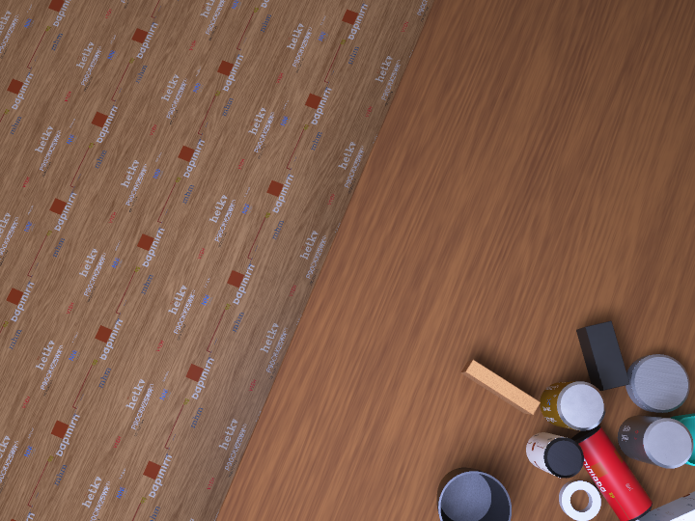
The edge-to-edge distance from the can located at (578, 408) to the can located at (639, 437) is 57 mm.
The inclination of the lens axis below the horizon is 80 degrees.
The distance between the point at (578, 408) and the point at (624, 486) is 150 mm.
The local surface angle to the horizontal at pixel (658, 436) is 0 degrees.
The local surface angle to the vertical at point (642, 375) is 90 degrees.
